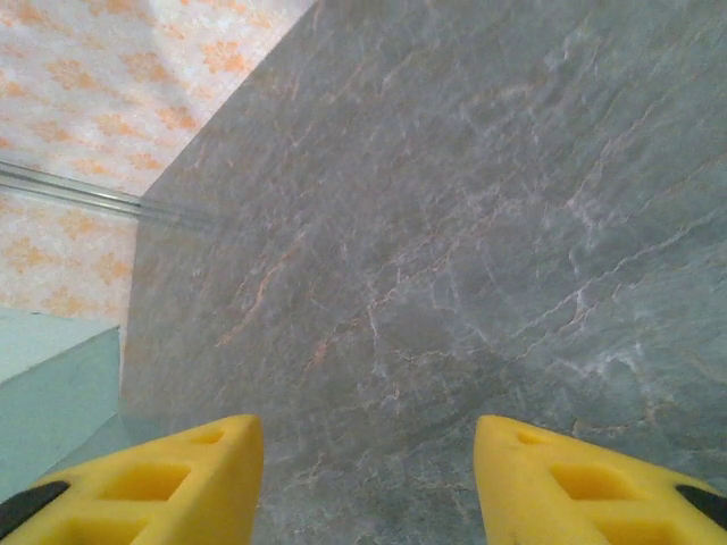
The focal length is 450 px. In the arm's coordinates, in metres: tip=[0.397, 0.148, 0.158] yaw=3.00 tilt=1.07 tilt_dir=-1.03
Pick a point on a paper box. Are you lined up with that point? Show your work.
Paper box: pixel (51, 386)
Going straight down, the gripper lands at: (622, 419)
Offset right in the picture ≈ -0.123 m
Offset up in the picture ≈ 0.012 m
Picture right, in the arm's axes = (cos(yaw), sin(yaw)) = (cos(3.00), sin(3.00)) = (-0.990, 0.141)
Picture up, in the arm's axes = (-sin(yaw), cos(yaw)) = (-0.141, -0.990)
Move = offset right * picture right + offset up * picture up = -0.123 * (-0.990, 0.141) + 0.012 * (-0.141, -0.990) = (0.120, -0.029) m
New position = tip + move = (0.397, 0.148) + (0.120, -0.029) = (0.517, 0.119) m
Distance to move = sqrt(0.120^2 + (-0.029)^2) = 0.123 m
Lined up (within 0.02 m)? 0.123 >= 0.02, so no
